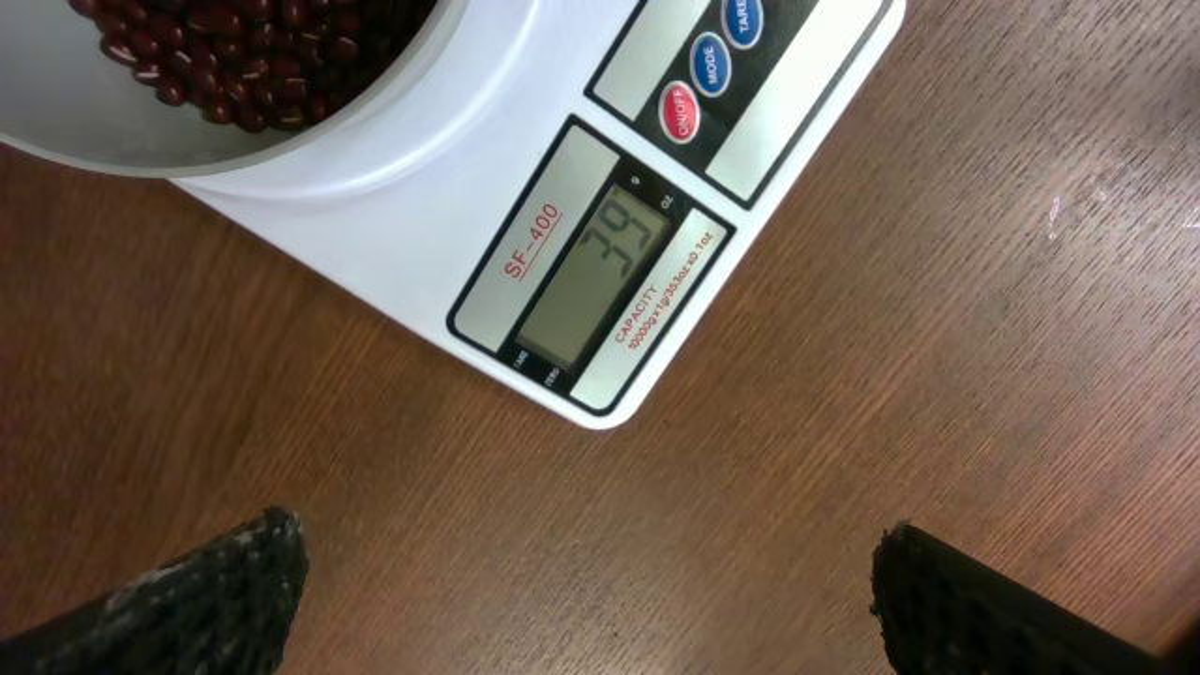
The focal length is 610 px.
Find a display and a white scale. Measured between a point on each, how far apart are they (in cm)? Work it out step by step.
Display: pixel (619, 240), depth ≈ 17.0 cm
White scale: pixel (535, 205), depth ≈ 16.5 cm
Gap across the image ≈ 2.5 cm
Depth gap = 17.0 − 16.5 = 0.5 cm
Distance = √(gap across the image² + depth gap²) = √(2.5² + 0.5²) = 2.5 cm
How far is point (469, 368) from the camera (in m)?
0.197
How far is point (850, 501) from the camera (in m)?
0.206
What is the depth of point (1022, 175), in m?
0.184
